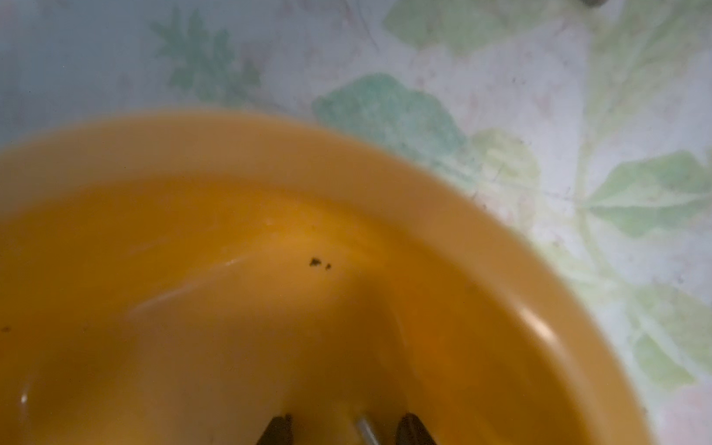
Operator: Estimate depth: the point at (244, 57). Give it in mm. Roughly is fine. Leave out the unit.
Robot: 89
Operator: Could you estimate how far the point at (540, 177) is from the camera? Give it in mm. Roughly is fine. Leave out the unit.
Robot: 92
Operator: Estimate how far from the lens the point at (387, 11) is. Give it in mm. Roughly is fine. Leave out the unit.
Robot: 90
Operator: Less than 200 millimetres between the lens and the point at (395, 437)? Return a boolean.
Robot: true
